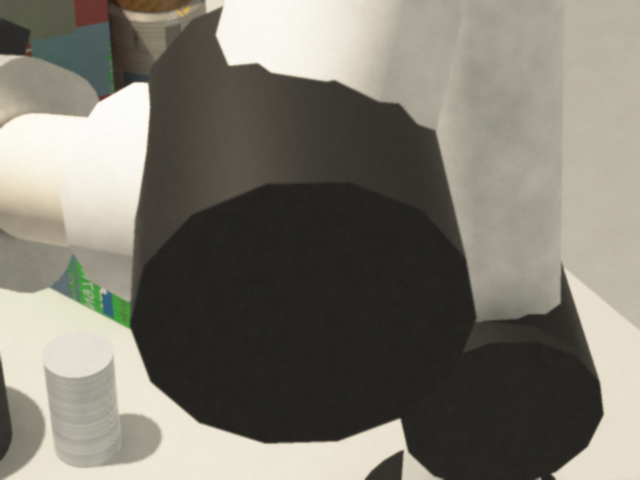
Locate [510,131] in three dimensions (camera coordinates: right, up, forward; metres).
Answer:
(0.083, 0.047, 0.643)

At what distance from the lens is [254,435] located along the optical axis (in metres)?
0.455

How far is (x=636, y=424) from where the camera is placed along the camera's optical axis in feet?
3.146

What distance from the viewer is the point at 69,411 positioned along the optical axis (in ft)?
2.924

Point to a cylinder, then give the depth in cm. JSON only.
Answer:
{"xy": [82, 398], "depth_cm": 88.5}

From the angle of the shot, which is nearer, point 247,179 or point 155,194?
point 247,179

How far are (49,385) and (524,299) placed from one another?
12.74 inches

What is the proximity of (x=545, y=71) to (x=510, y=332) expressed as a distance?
0.438ft

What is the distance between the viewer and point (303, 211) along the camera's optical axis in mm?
404

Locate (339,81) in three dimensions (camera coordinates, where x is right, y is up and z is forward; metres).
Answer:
(0.006, 0.047, 0.442)

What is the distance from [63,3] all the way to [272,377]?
26.68 inches

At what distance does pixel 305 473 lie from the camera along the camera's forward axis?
0.920 metres

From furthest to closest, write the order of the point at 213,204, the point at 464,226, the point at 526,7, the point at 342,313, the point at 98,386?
the point at 98,386, the point at 464,226, the point at 526,7, the point at 342,313, the point at 213,204

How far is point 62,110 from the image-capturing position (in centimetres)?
57.2

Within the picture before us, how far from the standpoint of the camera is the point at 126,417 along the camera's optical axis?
956mm

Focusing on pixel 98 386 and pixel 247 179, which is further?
pixel 98 386

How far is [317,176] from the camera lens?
0.401m

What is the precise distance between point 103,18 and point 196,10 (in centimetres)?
9.6
